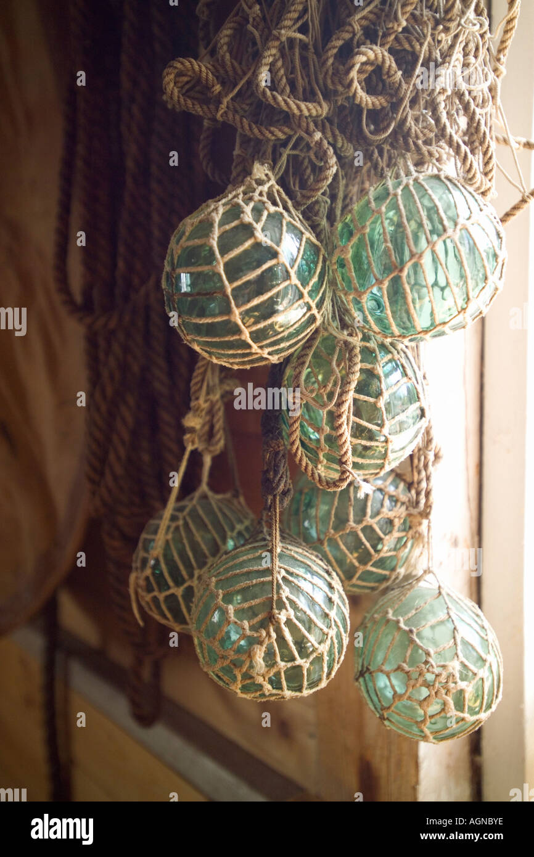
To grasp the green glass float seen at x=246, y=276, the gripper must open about 119 mm.
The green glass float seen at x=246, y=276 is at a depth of 587 mm.
